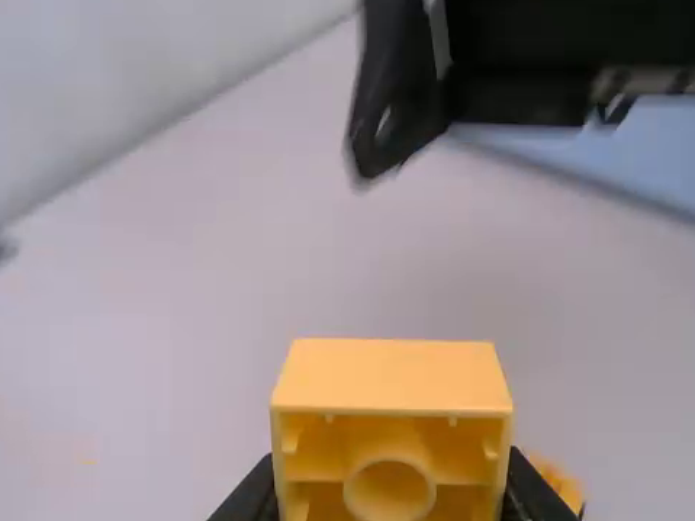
Q: How far apart are the jaw tips and the block at x=393, y=428 in cm? Tell me briefly.
A: Measured at the fingertips, my distance to the block at x=393, y=428 is 2.3 cm.
